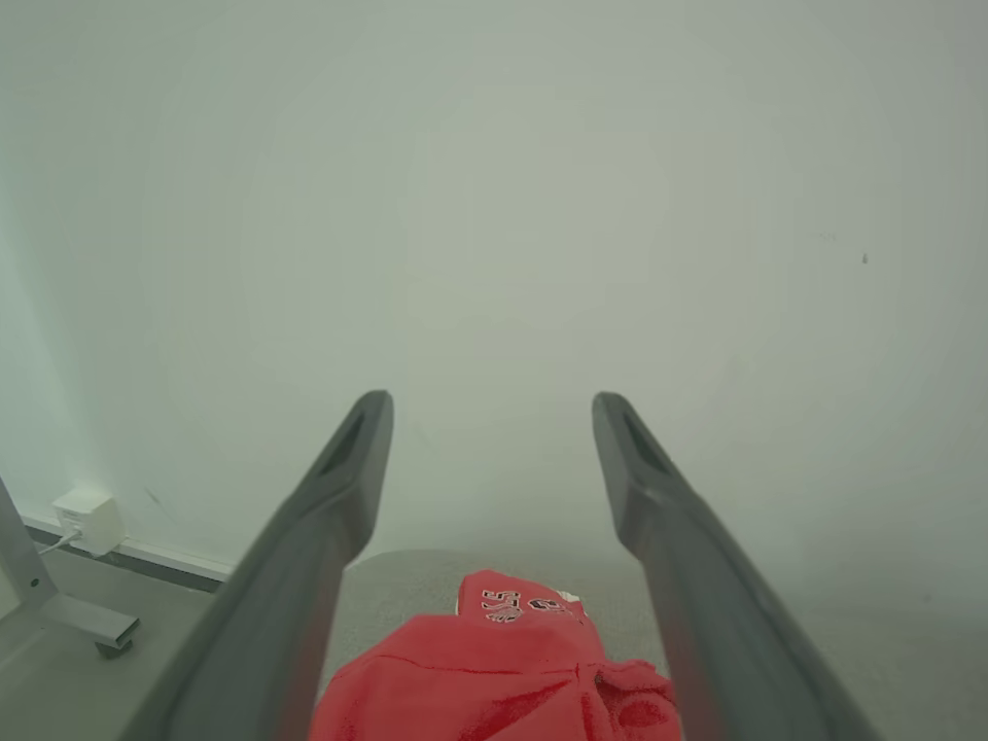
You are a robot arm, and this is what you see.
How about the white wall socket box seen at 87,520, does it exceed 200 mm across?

no

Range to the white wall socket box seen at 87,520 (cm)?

78.5 cm

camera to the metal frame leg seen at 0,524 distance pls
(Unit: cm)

66.7 cm

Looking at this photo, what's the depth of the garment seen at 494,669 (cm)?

20.2 cm

